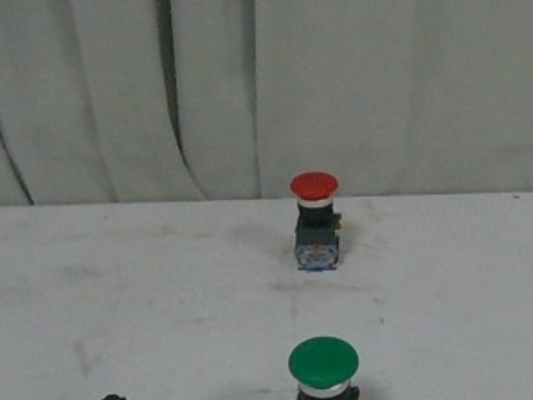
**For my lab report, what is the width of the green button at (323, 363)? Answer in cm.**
Somewhere near 3.8 centimetres.

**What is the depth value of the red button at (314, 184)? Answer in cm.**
About 57.2 centimetres from the camera.

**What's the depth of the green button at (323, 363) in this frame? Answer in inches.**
Depth: 15.5 inches.

